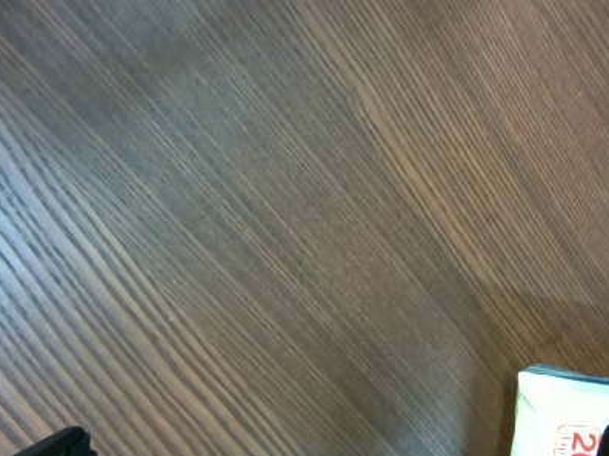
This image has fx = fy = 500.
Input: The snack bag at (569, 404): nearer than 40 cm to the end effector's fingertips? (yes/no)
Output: Yes
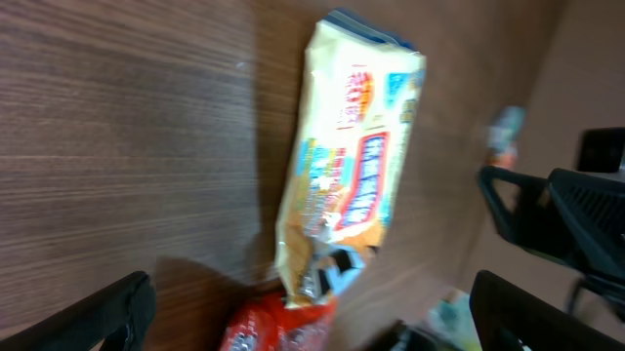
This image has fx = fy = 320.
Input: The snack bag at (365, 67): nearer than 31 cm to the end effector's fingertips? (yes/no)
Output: Yes
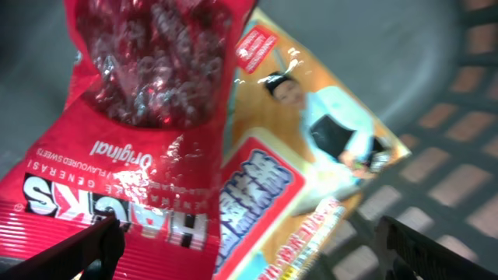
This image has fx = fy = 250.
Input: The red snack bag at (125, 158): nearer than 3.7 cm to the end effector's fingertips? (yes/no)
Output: No
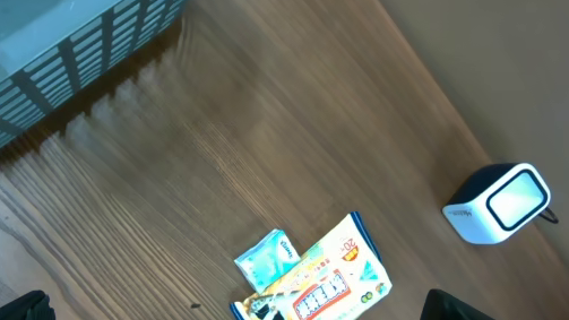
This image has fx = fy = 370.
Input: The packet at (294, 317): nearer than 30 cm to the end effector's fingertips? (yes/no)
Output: No
